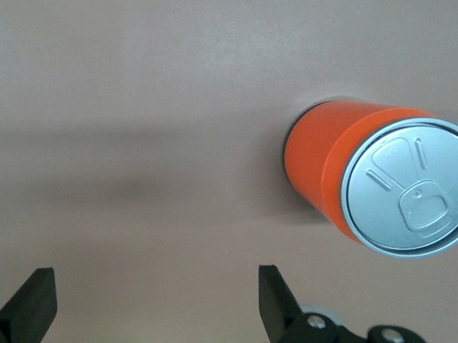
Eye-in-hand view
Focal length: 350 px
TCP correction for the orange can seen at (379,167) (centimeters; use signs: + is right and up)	23.4, 1.1
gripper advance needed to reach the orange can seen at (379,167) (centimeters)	21.8
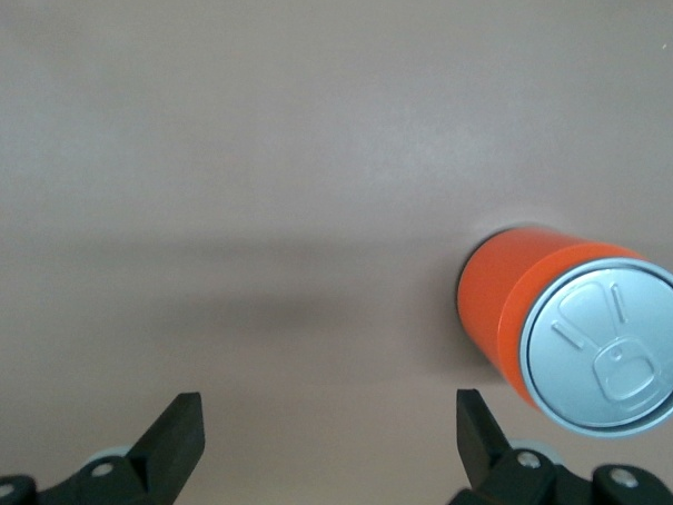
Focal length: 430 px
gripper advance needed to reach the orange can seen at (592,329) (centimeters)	20.6
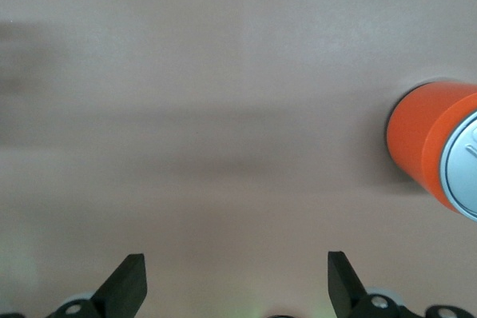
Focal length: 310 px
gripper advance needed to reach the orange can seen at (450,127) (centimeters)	22.4
